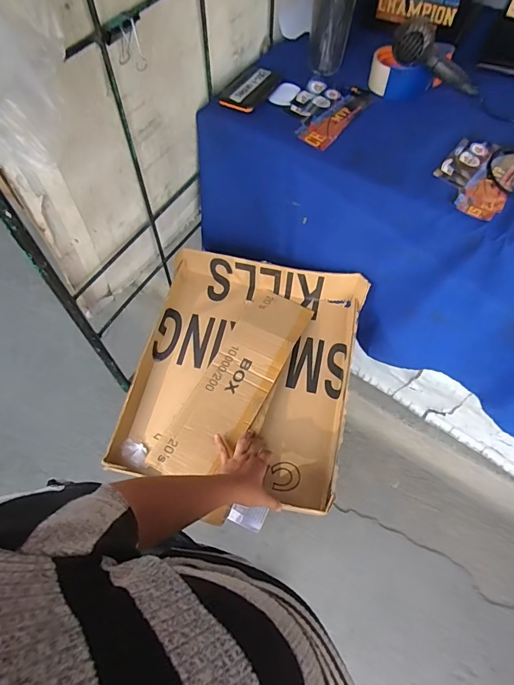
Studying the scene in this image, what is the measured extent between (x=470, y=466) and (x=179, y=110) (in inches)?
45.15

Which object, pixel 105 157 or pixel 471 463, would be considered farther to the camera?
pixel 471 463

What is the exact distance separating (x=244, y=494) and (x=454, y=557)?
1077mm

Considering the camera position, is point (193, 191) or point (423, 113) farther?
point (193, 191)

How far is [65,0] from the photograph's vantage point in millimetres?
471

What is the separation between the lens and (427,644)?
111.9cm

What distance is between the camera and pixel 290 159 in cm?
72.6

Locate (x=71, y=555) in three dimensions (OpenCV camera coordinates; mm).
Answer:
(-84, 96, 187)

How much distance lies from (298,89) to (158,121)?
0.905 feet

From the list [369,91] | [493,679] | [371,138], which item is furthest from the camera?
[493,679]

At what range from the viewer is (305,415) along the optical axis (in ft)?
2.656

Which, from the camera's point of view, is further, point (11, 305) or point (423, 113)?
point (11, 305)

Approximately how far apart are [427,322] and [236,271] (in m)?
0.409

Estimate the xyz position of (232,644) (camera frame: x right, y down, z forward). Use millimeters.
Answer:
(-11, 133, 181)

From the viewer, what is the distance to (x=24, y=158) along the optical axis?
1.648 feet

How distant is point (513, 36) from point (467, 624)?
4.629 ft

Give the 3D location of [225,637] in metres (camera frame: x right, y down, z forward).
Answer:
(-0.014, 0.131, 0.183)

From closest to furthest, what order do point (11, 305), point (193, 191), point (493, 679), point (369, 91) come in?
point (369, 91) < point (193, 191) < point (493, 679) < point (11, 305)

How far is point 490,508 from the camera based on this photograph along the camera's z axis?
1.280m

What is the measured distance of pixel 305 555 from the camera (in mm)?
1164

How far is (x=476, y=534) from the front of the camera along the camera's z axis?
130.3cm

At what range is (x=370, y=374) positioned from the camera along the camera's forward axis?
4.037ft

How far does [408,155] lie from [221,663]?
0.714m
